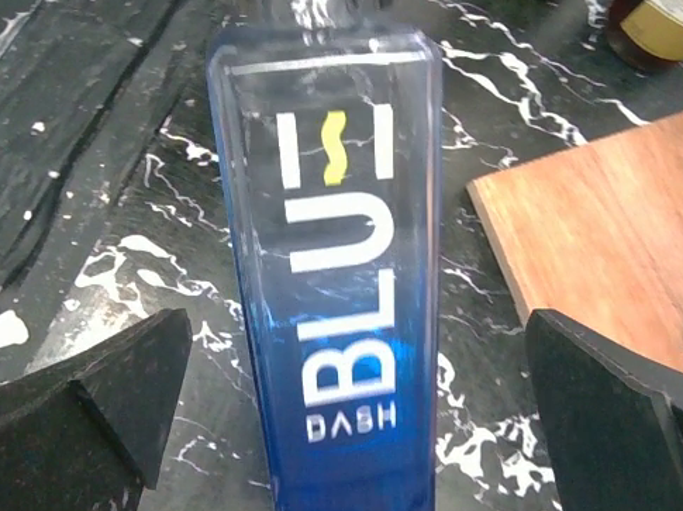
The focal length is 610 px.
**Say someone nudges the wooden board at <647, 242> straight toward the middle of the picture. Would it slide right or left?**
Left

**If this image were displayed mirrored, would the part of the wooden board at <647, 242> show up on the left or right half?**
Left

